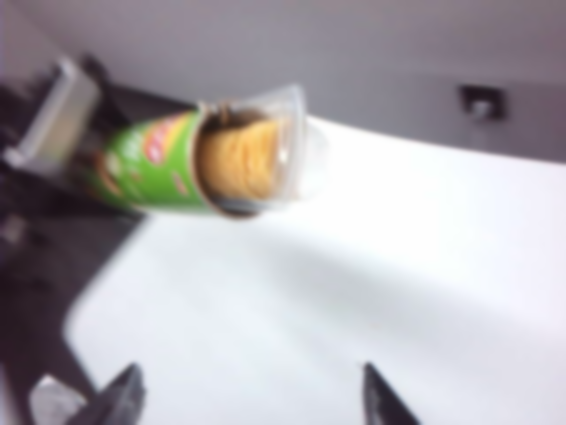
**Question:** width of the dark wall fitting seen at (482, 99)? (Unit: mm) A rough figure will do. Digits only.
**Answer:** 99

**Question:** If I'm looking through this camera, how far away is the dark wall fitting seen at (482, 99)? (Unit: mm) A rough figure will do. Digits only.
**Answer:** 870

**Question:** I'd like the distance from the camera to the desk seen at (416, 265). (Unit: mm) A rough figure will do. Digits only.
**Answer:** 390

